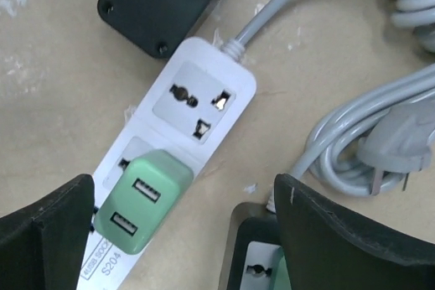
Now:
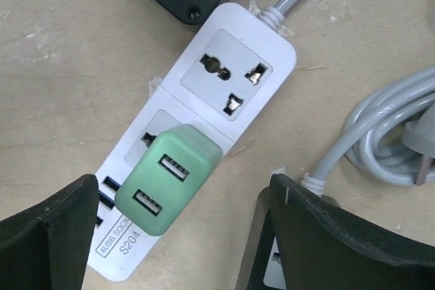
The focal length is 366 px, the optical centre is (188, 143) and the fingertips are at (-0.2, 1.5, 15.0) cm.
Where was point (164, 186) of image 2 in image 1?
[139, 208]
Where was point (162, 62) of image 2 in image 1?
[135, 92]
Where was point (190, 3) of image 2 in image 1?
[158, 39]
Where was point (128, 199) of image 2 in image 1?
[106, 221]
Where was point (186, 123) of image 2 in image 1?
[159, 148]
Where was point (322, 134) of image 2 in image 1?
[287, 152]
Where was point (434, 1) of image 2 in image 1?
[377, 28]
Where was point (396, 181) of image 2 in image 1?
[354, 192]
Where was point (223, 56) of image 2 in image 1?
[190, 85]
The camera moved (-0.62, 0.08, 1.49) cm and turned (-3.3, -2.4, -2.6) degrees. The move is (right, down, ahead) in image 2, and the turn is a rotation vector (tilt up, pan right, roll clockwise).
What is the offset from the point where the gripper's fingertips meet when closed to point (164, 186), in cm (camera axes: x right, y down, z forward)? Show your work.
Match in image 1: (139, 208)
Lens distortion: small
Without the rotation = (139, 208) rotated by (3.3, 2.4, 2.6) degrees = (152, 184)
Shift in x = 152 - 164 = -12 px
Pixels from centre = 152 - 188 = -36 px
Depth = (focal length * move right - pixels from centre * move ahead) / shift = (366 * (-0.62) - (-36) * 1.49) / (-12) = (-226.92 - (-53.64)) / (-12) = -173.28 / (-12) = 14.4 cm
Right of the camera = (x - centre x) * depth / focal length = (164 - 188) * 14.4 / 366 = -0.9 cm
Down from the camera = (y - centre y) * depth / focal length = (186 - 143) * 14.4 / 366 = 1.7 cm
From the fingertips = (right, down, depth) - fingertips = (-0.9, 1.7, 14.4) - (-0.2, 1.5, 15.0) = (-0.7, 0.2, -0.6) cm
Would closing now pinch that exact spot? yes
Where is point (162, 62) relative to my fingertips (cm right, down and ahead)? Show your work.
Match in image 1: (135, 92)
Lens distortion: small
Without the rotation = (135, 92) rotated by (3.3, 2.4, 2.6) degrees = (153, 69)
Shift in x = 153 - 162 = -9 px, too small to triangulate
Depth ~ 21.2 cm
Right of the camera = (x - centre x) * depth / focal length = (162 - 188) * 21.2 / 366 = -1.5 cm
Down from the camera = (y - centre y) * depth / focal length = (62 - 143) * 21.2 / 366 = -4.7 cm
From the fingertips = (right, down, depth) - fingertips = (-1.5, -4.7, 21.2) - (-0.2, 1.5, 15.0) = (-1.3, -6.2, 6.2) cm
Would closing now pinch that exact spot? no
